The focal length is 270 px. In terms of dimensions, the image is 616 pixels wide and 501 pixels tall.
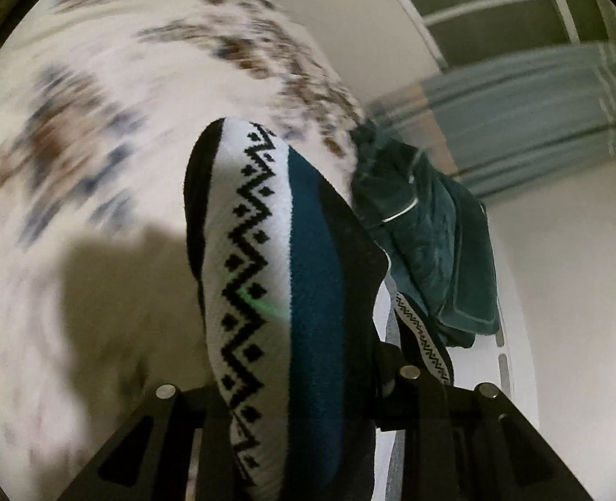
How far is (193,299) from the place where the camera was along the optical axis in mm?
266

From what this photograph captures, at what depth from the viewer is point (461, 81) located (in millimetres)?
900

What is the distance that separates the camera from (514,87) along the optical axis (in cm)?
82.0

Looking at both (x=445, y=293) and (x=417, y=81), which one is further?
(x=417, y=81)

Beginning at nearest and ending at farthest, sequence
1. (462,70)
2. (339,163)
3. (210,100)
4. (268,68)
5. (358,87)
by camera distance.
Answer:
(210,100) < (268,68) < (339,163) < (462,70) < (358,87)

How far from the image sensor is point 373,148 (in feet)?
2.507

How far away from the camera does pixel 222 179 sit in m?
0.065

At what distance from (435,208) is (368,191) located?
0.252m

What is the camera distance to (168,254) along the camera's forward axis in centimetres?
25.5

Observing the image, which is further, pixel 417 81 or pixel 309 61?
pixel 417 81

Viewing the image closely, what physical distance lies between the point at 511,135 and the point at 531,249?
0.632 meters

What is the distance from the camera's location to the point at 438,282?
74.7cm

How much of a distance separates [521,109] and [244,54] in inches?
53.84

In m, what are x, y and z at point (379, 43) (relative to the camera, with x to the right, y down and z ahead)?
(0.316, -0.987, 0.938)

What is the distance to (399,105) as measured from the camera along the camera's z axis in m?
1.089

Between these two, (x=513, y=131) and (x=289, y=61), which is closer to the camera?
(x=289, y=61)

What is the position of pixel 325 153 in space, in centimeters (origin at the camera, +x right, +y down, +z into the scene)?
(4.0, -24.0, 62.2)

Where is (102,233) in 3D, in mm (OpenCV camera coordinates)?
(-198, -16, 196)

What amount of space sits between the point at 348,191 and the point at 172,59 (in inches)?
19.96

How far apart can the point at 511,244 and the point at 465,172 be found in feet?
1.612

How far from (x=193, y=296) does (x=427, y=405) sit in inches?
10.35

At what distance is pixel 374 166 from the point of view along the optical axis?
0.698m

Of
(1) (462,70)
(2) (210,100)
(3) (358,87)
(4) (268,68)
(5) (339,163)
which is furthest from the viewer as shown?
(3) (358,87)
